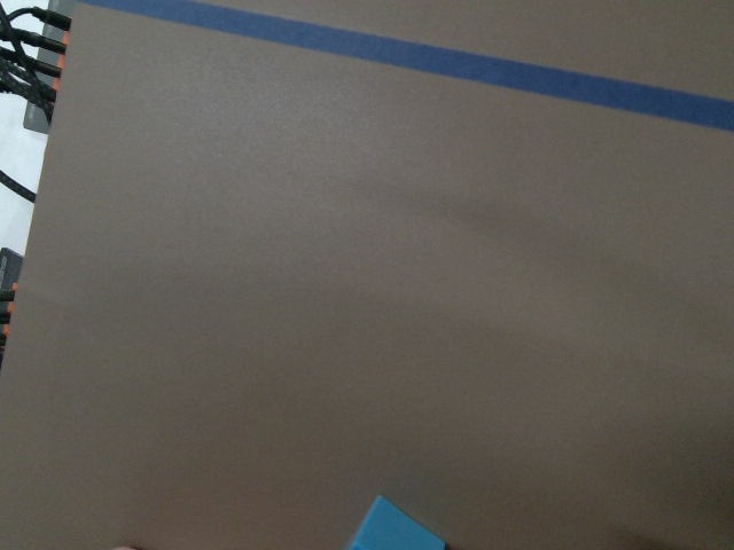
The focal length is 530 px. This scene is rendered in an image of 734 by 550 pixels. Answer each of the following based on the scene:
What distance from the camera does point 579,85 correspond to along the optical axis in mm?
191

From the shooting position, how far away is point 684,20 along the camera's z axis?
18.2 cm

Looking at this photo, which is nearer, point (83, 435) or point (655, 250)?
point (655, 250)

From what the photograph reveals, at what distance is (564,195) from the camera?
0.192 metres

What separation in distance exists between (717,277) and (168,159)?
0.219 m

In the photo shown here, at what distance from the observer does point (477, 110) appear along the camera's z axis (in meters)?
0.199

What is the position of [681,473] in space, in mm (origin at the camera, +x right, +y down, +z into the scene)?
(109, 70, 184)

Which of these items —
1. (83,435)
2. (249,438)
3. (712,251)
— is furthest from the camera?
(83,435)

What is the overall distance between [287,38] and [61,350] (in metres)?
0.174

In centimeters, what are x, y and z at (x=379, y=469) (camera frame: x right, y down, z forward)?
(0.4, 7.8, 21.0)

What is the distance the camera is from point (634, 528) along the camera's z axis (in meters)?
0.188

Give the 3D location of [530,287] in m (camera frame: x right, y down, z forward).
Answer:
(0.060, 0.005, 0.196)

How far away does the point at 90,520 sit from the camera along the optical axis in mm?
243

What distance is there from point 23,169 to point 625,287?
1.307 ft

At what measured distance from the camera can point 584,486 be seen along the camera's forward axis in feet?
0.630

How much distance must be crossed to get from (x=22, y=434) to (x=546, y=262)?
0.251 metres

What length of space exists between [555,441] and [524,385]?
0.023 m

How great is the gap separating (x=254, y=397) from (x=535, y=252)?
128 mm

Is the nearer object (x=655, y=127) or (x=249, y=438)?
(x=655, y=127)

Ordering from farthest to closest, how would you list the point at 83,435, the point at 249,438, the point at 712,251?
the point at 83,435 → the point at 249,438 → the point at 712,251

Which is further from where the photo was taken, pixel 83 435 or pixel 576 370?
pixel 83 435

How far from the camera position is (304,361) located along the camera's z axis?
0.217 m

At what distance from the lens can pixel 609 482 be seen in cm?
19.0
